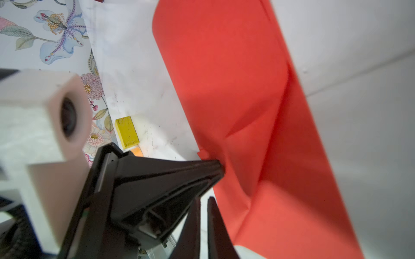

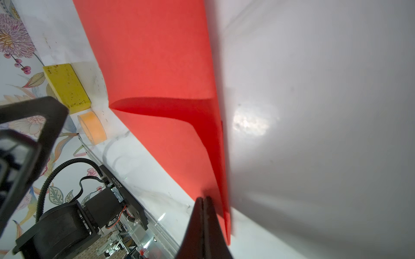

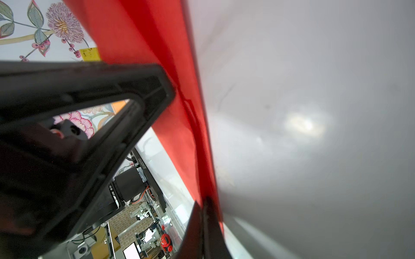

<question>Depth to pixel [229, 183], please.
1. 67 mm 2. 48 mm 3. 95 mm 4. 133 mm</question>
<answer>1.</answer>
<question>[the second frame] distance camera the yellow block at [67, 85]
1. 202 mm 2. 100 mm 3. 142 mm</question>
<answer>1.</answer>
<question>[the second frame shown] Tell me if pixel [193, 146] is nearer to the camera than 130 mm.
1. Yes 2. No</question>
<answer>1.</answer>
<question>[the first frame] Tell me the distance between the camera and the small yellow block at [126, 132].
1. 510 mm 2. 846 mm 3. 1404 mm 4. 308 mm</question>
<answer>4.</answer>
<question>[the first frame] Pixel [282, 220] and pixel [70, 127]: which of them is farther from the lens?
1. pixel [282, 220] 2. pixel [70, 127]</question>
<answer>1.</answer>
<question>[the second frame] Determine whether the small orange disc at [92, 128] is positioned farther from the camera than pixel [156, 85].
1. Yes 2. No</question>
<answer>1.</answer>
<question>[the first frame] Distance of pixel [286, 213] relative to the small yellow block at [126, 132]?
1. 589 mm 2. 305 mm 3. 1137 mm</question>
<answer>2.</answer>
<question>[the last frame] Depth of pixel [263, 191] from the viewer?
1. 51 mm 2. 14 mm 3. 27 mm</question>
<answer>1.</answer>
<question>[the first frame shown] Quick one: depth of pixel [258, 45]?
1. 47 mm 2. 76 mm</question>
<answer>2.</answer>
